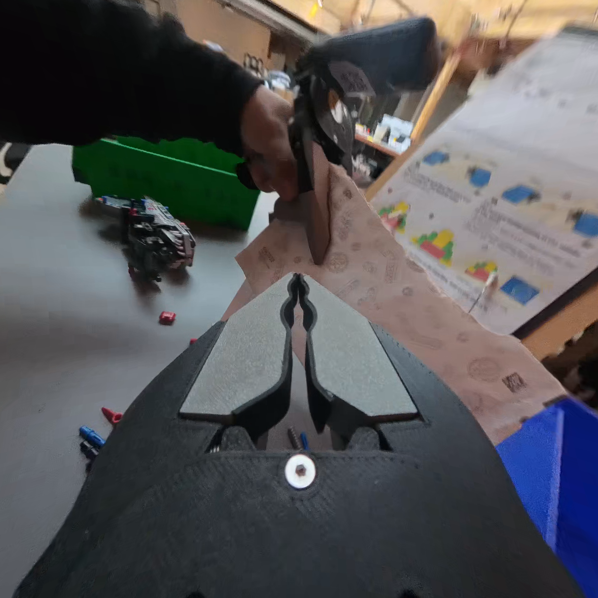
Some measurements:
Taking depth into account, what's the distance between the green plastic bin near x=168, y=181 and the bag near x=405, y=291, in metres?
0.421 m.

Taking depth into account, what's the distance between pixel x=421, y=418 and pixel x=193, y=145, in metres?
0.672 m.

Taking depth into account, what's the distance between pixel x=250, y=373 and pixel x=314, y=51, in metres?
0.265 m.

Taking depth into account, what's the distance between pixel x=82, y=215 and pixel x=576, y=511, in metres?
0.706 m.

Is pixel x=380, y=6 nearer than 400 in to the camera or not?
Yes.

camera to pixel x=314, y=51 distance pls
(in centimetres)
20.8 cm.

